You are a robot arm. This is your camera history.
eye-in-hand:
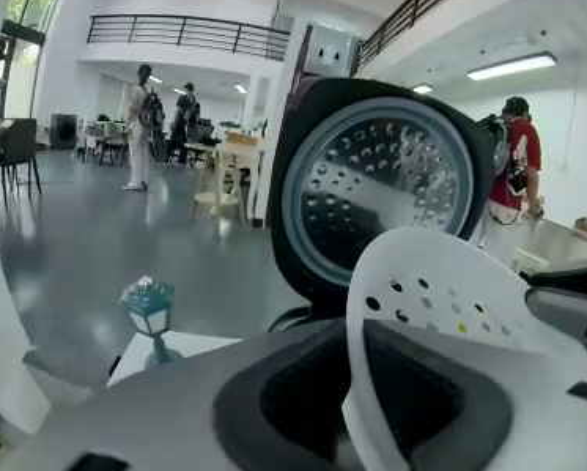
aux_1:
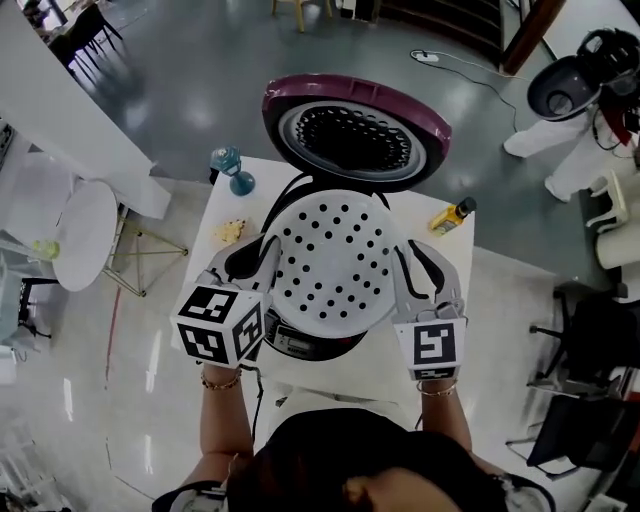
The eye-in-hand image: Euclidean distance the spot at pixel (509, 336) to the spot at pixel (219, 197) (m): 2.23
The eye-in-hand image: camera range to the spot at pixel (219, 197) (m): 2.16
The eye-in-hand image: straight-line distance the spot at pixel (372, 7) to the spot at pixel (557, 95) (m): 4.90
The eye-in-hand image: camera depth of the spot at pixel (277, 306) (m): 1.47
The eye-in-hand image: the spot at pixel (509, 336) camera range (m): 0.13
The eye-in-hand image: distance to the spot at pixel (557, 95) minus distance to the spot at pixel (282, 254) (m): 0.96
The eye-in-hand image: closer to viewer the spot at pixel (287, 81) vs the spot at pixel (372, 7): spot at pixel (287, 81)
